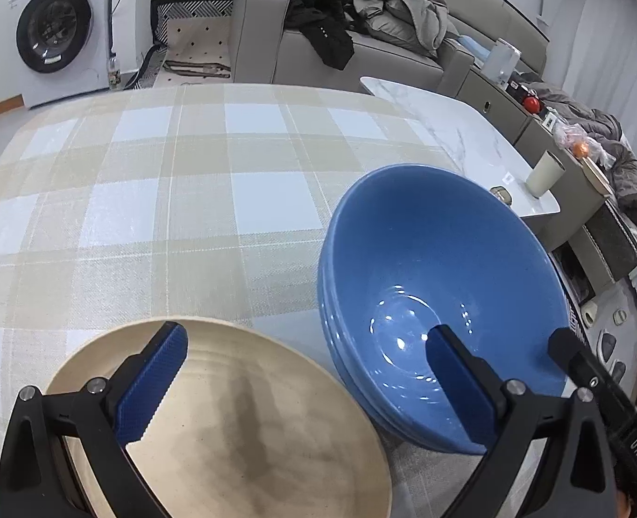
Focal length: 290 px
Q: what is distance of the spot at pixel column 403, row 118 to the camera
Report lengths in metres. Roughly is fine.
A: 0.5
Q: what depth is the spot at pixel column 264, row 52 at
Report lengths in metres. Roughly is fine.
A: 1.4
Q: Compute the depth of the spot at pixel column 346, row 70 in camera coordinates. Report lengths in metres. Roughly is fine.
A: 1.6
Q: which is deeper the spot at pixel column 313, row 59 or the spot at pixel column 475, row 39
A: spot at pixel column 475, row 39
